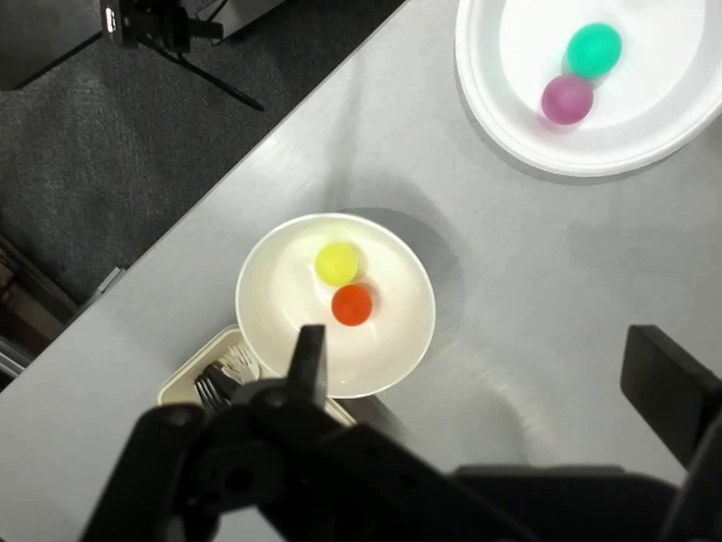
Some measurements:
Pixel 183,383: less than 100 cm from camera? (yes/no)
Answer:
yes
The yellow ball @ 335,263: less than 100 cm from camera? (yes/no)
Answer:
yes
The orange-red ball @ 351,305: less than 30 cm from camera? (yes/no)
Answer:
no
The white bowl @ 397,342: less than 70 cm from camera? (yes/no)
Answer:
yes
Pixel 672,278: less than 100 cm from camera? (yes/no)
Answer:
yes
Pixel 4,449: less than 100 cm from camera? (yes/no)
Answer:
yes
